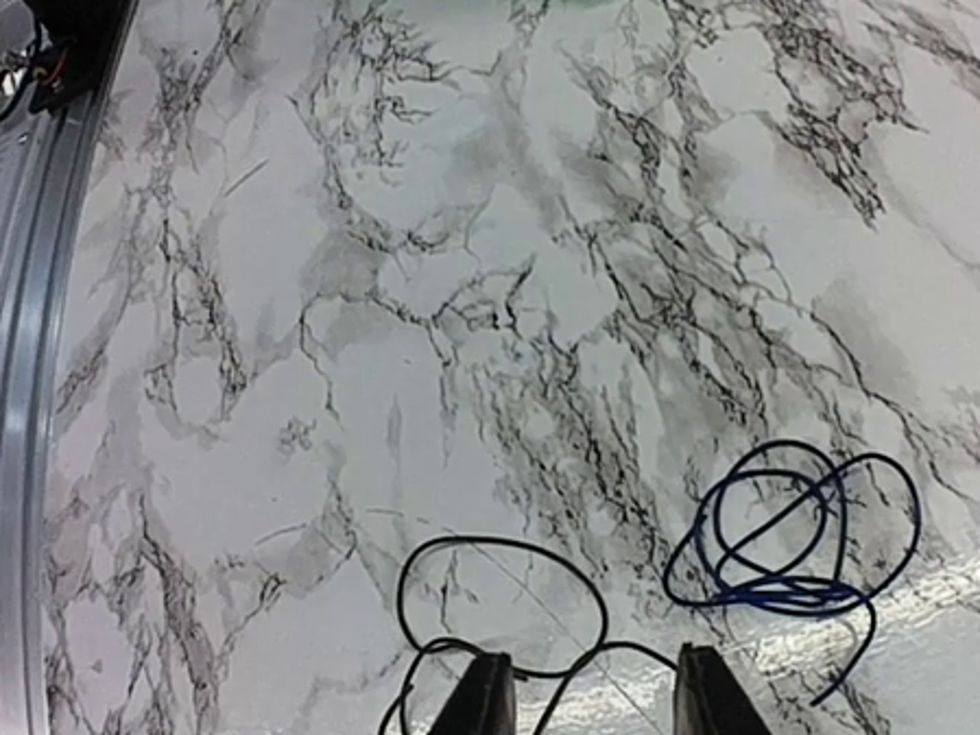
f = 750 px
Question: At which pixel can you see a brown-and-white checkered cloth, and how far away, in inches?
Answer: I can't answer that: there isn't a brown-and-white checkered cloth in the photo.

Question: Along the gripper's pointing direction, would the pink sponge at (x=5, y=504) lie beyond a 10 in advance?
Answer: This image doesn't seem to have a pink sponge in it.

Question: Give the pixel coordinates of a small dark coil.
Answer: (x=793, y=539)

